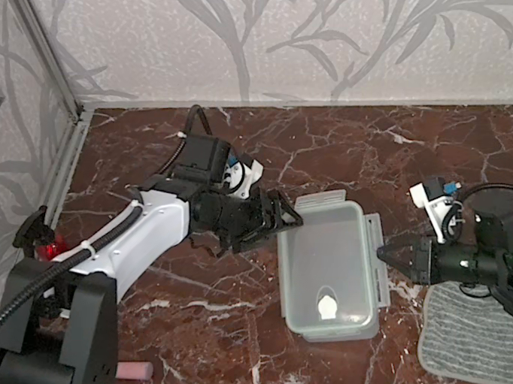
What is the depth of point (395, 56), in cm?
118.0
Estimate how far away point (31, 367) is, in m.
0.47
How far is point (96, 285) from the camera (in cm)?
47.5
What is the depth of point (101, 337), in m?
0.48
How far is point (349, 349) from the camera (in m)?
0.89
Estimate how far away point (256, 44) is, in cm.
115.1
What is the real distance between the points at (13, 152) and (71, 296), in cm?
65.9
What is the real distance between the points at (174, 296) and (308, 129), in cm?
44.8
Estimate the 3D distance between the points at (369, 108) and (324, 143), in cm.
14.5
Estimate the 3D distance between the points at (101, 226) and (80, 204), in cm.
7.6
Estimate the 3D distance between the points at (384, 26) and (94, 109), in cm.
66.7
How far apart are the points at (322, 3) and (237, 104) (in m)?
0.32
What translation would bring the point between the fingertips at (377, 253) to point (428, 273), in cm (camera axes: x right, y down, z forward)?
5.7, 0.9, -9.3
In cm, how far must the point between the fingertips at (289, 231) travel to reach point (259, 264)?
13.1
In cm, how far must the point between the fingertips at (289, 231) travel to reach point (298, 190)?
20.6
